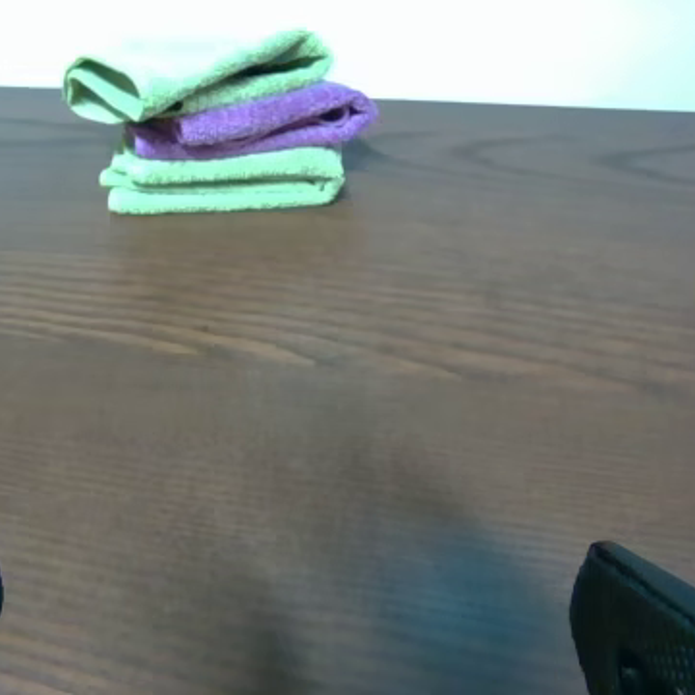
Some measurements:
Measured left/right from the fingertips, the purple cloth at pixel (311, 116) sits 2.0 centimeters right.
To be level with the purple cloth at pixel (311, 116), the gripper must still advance 36.8 centimeters.
